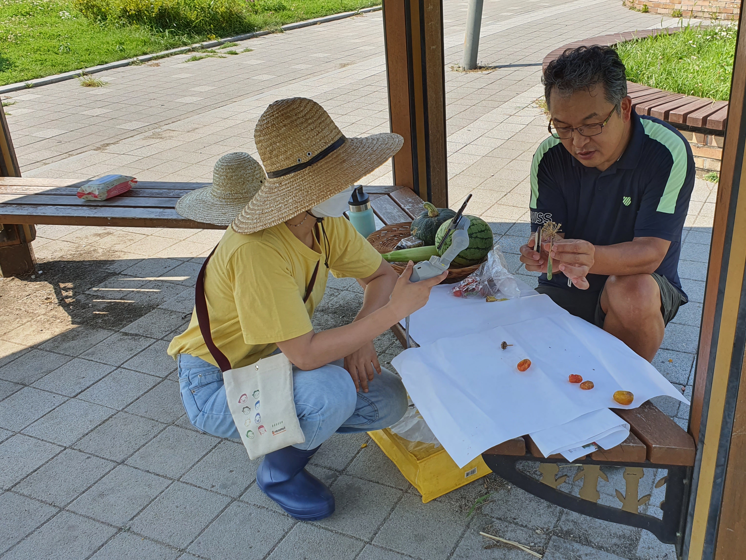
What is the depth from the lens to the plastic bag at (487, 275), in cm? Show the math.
Edge pixels: (452, 289), (519, 289)
Physical size parallel to the image plane ~ 18.5 cm
Size in pixels = 519 - 452 = 67 px
Focal length ~ 740 px
Distance = focal length * physical size / size in pixels = 740 * 18.5 / 67 = 204.3 cm
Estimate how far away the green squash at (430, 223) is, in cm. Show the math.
Edge pixels: (447, 208), (424, 246)
Physical size parallel to the image plane ~ 13.9 cm
Size in pixels = sqrt((447 - 424)**2 + (246 - 208)**2) = 44 px
Distance = focal length * physical size / size in pixels = 740 * 13.9 / 44 = 233.8 cm
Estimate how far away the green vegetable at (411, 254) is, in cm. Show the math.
Edge pixels: (384, 259), (437, 251)
Physical size parallel to the image plane ~ 15.7 cm
Size in pixels = sqrt((437 - 384)**2 + (259 - 251)**2) = 54 px
Distance = focal length * physical size / size in pixels = 740 * 15.7 / 54 = 215.1 cm
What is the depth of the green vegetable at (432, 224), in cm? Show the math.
Edge pixels: (446, 208), (423, 245)
Physical size parallel to the image plane ~ 13.8 cm
Size in pixels = sqrt((446 - 423)**2 + (245 - 208)**2) = 44 px
Distance = focal length * physical size / size in pixels = 740 * 13.8 / 44 = 232.1 cm
